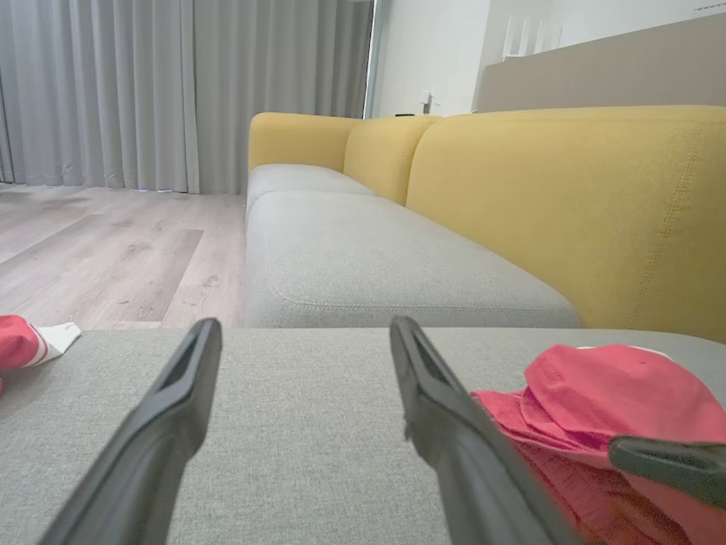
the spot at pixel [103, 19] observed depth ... 117.4 inches
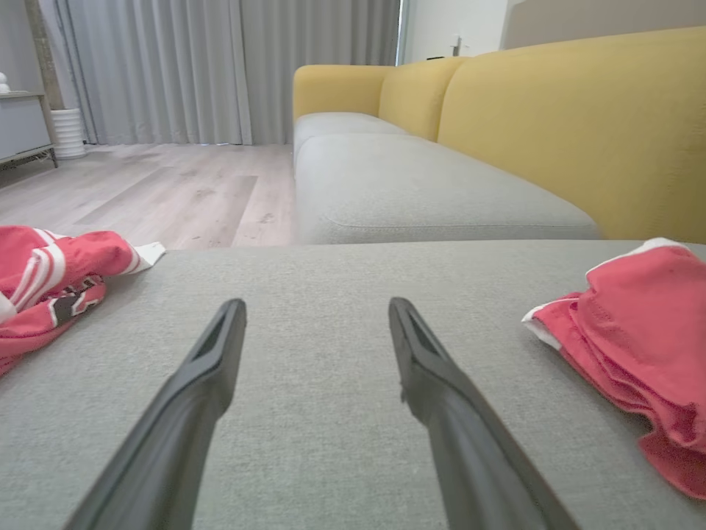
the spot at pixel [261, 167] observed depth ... 100.0 inches
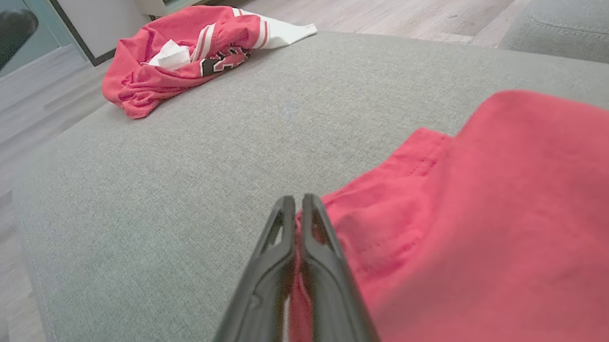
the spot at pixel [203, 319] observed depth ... 7.4 inches
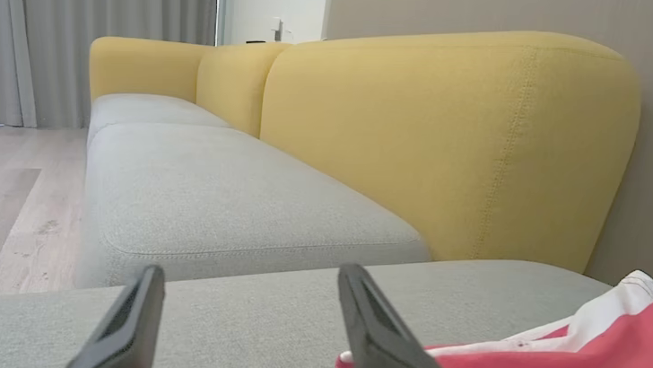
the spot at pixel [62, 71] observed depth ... 122.1 inches
